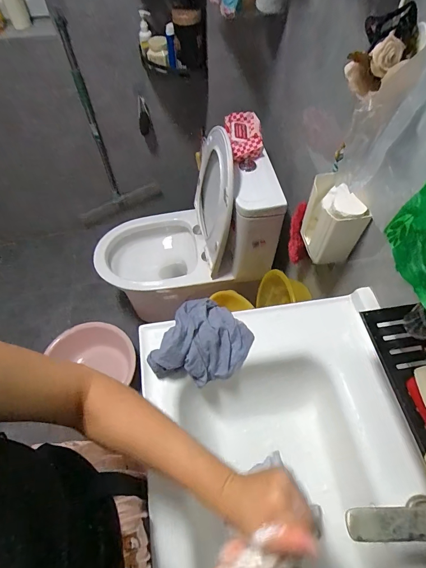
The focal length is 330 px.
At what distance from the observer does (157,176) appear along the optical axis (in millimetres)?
1680

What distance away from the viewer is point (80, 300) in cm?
175.4

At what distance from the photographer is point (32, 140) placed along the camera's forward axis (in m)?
1.353

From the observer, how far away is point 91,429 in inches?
14.98

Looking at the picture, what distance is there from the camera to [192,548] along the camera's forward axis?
546mm

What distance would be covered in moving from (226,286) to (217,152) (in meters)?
0.470

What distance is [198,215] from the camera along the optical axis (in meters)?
1.304

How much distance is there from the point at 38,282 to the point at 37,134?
0.744 metres

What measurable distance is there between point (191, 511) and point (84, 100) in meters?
1.421

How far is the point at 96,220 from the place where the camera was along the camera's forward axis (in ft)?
5.672

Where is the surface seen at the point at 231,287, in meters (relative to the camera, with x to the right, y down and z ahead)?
(0.070, 0.012, 1.245)

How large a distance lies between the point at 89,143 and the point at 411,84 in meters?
1.360

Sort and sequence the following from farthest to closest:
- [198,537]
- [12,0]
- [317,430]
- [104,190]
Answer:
[104,190], [12,0], [317,430], [198,537]

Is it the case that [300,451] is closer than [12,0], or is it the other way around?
[300,451]

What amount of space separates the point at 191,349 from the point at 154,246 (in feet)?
2.938

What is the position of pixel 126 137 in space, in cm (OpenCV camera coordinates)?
(-38.5, -65.7, 148.7)

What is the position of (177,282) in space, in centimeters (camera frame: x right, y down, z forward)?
(-12.9, -0.5, 122.1)

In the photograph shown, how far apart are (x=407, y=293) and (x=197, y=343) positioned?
42.9cm

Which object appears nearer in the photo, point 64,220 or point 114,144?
point 114,144

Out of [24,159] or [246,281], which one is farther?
[24,159]

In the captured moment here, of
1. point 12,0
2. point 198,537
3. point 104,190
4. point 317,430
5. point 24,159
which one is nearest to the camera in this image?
point 198,537

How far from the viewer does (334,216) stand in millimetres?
658

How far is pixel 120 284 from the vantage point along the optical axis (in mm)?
1239
